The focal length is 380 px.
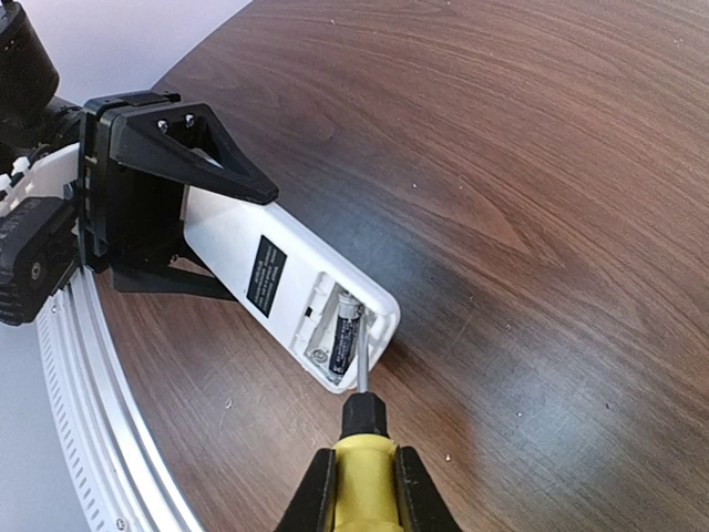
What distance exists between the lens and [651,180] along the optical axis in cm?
18.8

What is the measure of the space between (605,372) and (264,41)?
20.12 inches

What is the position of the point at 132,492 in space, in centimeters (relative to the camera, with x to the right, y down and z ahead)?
(-17.9, 18.0, 22.0)

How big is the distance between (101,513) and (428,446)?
0.934 ft

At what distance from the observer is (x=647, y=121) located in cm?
20.4

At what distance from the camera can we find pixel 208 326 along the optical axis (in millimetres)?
258

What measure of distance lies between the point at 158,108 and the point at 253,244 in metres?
0.09

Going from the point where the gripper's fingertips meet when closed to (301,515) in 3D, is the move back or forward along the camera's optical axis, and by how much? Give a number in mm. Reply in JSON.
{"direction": "back", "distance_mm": 31}

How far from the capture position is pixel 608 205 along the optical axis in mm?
194

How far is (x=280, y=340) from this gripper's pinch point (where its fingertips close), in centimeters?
8.8

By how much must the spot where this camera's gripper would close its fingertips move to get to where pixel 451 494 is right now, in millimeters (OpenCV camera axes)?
(45, 62, 70)

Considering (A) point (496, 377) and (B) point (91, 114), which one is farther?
(A) point (496, 377)

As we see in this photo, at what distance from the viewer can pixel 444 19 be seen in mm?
324

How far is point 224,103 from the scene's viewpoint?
0.39 m

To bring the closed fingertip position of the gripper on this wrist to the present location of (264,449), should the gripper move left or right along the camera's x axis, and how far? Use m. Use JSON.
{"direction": "left", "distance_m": 0.060}

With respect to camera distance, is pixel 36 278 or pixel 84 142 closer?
pixel 36 278

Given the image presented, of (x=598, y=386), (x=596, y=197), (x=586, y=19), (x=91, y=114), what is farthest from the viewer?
(x=586, y=19)

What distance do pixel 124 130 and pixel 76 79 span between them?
541 millimetres

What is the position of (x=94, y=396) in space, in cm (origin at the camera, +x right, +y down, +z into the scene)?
(-24.6, 12.3, 27.4)

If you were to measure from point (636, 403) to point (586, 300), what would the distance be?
0.06 meters

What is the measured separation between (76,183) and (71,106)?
2.77 inches

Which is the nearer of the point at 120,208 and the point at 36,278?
the point at 36,278

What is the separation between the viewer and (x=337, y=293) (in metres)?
0.15

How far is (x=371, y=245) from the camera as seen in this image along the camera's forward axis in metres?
0.24

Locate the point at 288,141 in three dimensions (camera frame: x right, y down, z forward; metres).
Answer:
(-0.062, -0.107, 0.313)

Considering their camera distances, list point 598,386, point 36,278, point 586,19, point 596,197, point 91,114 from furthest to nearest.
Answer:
point 586,19
point 596,197
point 598,386
point 91,114
point 36,278

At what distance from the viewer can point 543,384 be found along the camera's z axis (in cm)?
17.0
